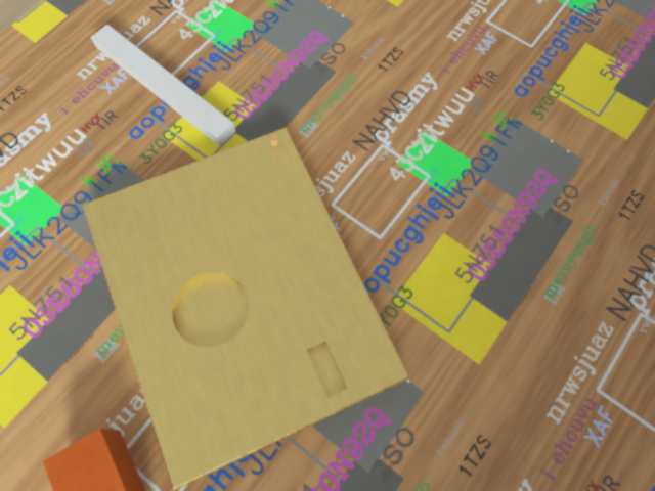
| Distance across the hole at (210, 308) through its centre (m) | 0.039 |
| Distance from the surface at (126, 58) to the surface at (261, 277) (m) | 0.169 |
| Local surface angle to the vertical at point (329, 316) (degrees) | 90 |
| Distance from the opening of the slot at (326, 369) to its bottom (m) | 0.004 |
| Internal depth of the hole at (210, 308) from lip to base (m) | 0.006 |
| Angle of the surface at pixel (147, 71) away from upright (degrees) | 90 |
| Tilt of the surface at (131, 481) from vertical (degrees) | 0 |
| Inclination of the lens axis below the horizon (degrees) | 69 |
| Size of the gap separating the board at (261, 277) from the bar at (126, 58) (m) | 0.012 |
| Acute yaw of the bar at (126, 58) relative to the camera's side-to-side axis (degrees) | 41 |
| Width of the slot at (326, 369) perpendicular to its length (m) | 0.010 |
